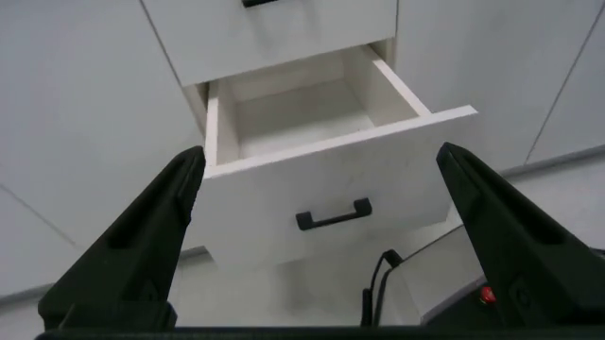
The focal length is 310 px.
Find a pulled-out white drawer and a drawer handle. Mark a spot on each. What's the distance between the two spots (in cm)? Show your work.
Pulled-out white drawer: pixel (225, 39), depth ≈ 46.7 cm
Drawer handle: pixel (362, 206), depth ≈ 41.1 cm
Difference across the image ≈ 32.1 cm
Depth difference = 46.7 - 41.1 = 5.6 cm
Distance = sqrt(difference across the image^2 + depth difference^2) = sqrt(32.1^2 + 5.6^2) = 32.6 cm
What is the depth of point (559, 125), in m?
0.733
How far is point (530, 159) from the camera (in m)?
0.805
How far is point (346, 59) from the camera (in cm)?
68.4
